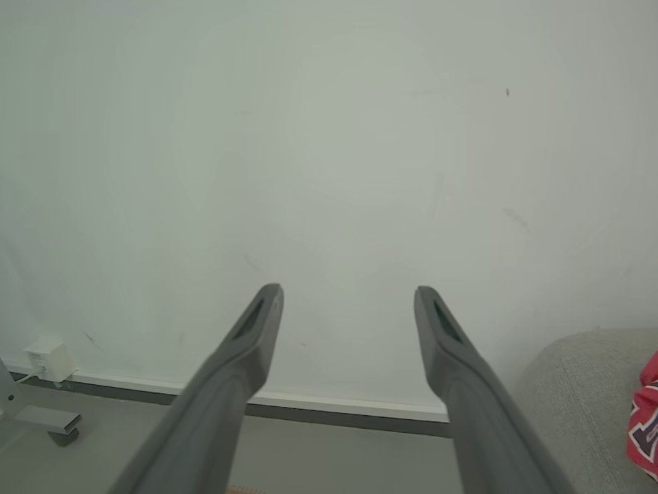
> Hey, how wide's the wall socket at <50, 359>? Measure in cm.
roughly 9.8 cm
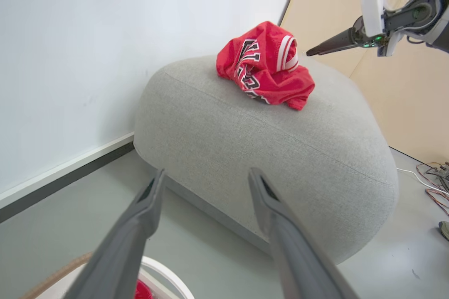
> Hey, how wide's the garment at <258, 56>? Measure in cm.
roughly 18.0 cm
